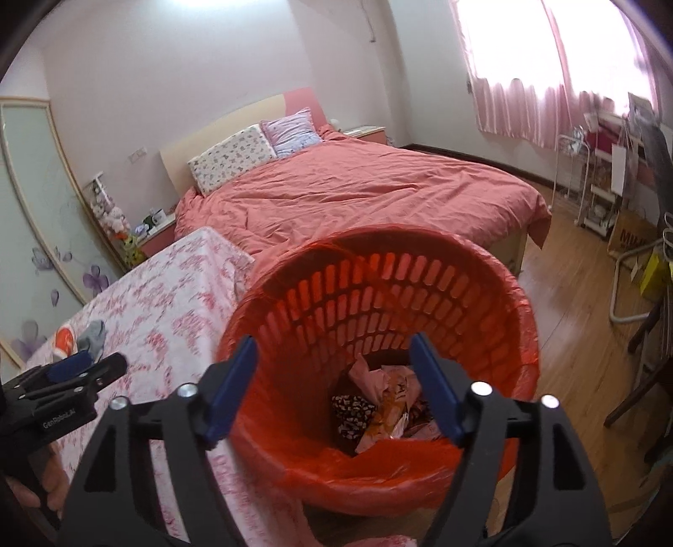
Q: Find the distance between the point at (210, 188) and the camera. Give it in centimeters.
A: Maybe 174.3 cm.
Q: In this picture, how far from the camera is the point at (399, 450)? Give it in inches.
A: Maybe 5.3 in.
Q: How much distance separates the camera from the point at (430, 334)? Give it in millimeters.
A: 335 mm.
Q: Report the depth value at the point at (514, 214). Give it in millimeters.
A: The camera is 713 mm from the point at (514, 214).
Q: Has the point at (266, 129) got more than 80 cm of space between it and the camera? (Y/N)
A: Y
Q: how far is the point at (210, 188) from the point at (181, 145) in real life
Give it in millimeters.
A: approx 538 mm
